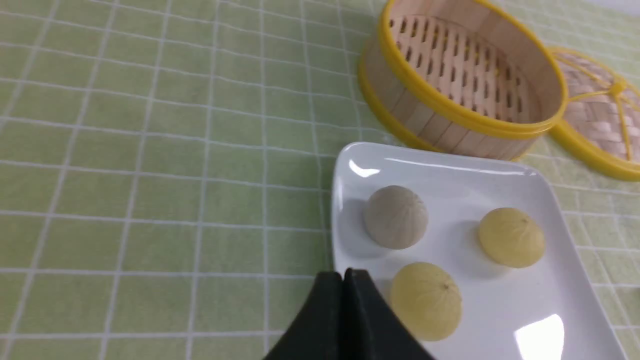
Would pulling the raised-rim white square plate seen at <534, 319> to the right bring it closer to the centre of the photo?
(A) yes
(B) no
B
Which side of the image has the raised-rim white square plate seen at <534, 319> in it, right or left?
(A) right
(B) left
A
